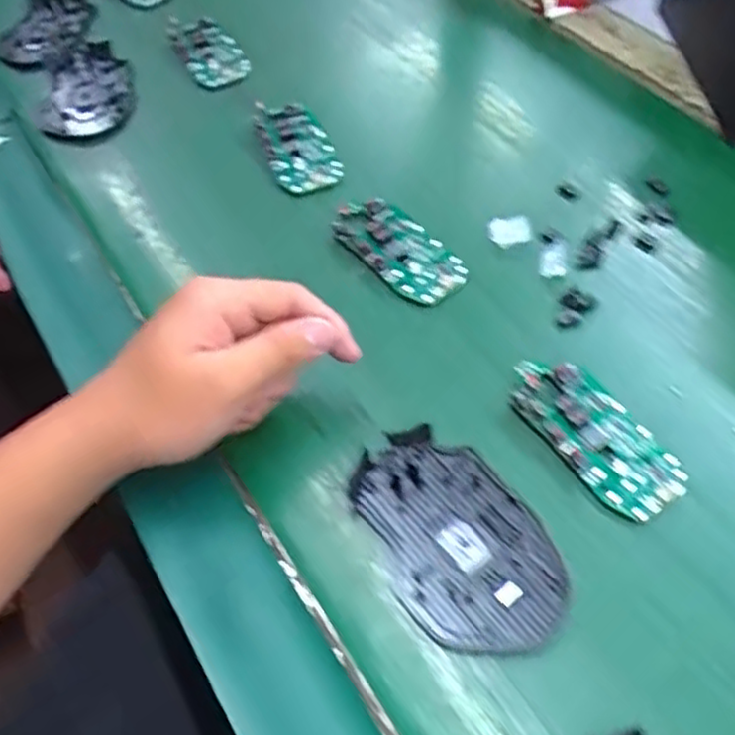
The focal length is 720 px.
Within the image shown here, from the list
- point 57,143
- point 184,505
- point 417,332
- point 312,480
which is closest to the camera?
point 184,505

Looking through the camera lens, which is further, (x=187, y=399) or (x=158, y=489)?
(x=158, y=489)

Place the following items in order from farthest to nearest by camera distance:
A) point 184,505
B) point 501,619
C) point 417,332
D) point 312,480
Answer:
point 417,332 → point 312,480 → point 184,505 → point 501,619

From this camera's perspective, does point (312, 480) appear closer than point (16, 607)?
Yes

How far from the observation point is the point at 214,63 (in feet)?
1.936

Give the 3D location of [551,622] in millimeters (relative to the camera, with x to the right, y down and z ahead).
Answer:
(80, 111, 313)

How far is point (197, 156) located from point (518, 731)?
465 millimetres

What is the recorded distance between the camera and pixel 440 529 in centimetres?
34.1

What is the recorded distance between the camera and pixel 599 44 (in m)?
0.569

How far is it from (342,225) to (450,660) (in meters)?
0.271

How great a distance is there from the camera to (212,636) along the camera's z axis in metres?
0.328

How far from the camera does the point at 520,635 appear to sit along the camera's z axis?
0.312m

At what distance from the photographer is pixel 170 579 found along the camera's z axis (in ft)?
1.093

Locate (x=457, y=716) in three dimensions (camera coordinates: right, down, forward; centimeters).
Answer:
(3.7, 14.5, 29.8)

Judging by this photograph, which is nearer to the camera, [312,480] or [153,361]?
[153,361]

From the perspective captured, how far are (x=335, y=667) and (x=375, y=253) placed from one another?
0.242m

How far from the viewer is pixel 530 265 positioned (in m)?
0.443

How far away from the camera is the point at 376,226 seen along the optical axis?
1.499ft

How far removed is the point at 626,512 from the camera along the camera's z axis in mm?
342

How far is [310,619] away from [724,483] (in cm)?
20.9

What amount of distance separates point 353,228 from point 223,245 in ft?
0.552

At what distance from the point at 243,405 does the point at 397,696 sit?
14.5 centimetres

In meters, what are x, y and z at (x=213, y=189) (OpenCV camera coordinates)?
(-0.125, -0.144, 0.582)
